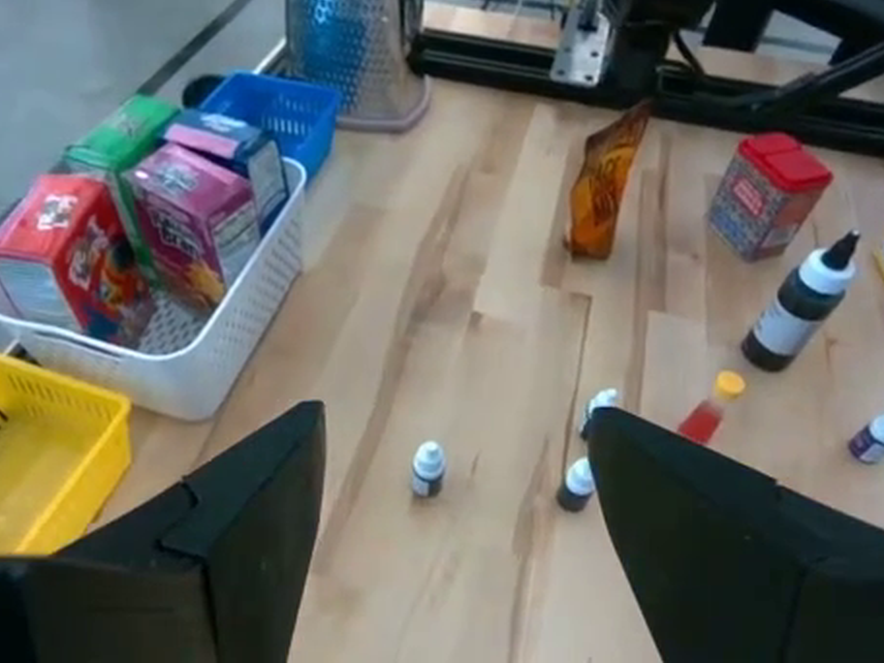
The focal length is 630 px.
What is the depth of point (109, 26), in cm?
251.5
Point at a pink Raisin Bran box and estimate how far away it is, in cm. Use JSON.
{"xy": [192, 196], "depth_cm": 36.9}
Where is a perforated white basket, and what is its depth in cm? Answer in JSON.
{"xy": [175, 375], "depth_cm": 35.5}
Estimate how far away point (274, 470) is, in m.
0.079
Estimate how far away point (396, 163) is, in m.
0.601
